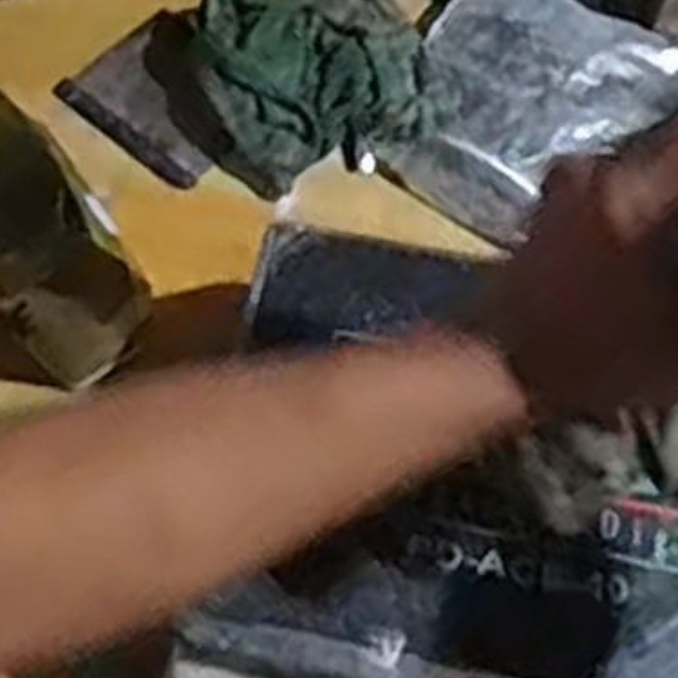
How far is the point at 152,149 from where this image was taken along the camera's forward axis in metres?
0.847

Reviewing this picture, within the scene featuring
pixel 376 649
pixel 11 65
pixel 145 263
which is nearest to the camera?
pixel 376 649

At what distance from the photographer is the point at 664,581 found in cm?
61.3

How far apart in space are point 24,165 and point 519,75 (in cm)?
35.2

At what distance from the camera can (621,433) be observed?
0.484m

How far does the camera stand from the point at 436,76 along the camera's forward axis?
2.760 feet

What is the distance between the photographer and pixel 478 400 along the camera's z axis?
17.81 inches

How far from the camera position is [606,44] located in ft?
2.799

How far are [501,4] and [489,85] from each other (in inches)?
2.81

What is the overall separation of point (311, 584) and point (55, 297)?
8.53 inches

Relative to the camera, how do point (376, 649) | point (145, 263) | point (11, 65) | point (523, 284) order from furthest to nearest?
point (11, 65), point (145, 263), point (376, 649), point (523, 284)

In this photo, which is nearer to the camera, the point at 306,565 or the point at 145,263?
the point at 306,565

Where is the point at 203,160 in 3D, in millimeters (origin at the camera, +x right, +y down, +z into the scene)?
(-89, -117, 842)

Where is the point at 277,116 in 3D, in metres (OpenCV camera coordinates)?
(-0.040, -0.142, 0.826)

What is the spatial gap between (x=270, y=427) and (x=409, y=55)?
0.460 meters

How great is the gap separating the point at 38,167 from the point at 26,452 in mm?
250

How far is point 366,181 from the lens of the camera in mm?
846

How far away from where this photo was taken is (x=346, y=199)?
33.32 inches

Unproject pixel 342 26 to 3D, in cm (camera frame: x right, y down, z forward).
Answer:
(0.2, -20.2, 84.0)

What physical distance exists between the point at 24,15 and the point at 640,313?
0.590 metres

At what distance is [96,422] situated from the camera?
42.6 centimetres

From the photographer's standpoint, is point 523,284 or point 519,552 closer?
point 523,284

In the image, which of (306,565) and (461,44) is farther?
(461,44)
